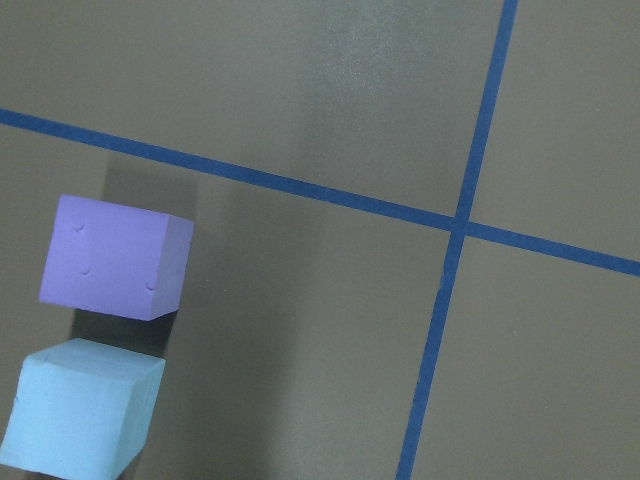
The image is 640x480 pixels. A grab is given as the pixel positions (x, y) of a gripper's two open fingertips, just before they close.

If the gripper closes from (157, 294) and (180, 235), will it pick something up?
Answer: No

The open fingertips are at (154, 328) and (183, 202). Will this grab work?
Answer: Yes

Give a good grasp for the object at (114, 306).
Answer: [[130, 193], [134, 323]]

